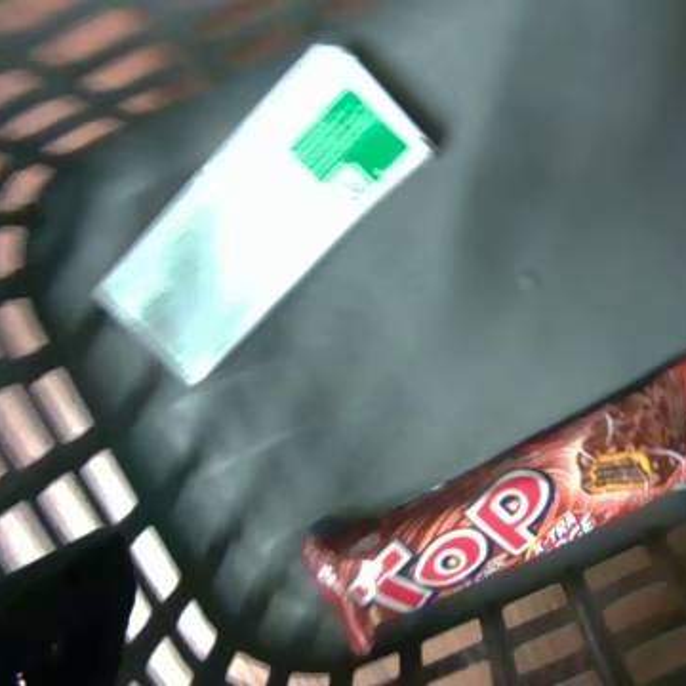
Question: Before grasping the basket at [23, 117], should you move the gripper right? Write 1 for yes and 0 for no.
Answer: 0

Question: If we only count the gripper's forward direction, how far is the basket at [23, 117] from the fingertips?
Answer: 13 cm

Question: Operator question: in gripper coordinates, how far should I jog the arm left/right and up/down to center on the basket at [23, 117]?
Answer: left: 12 cm / up: 5 cm

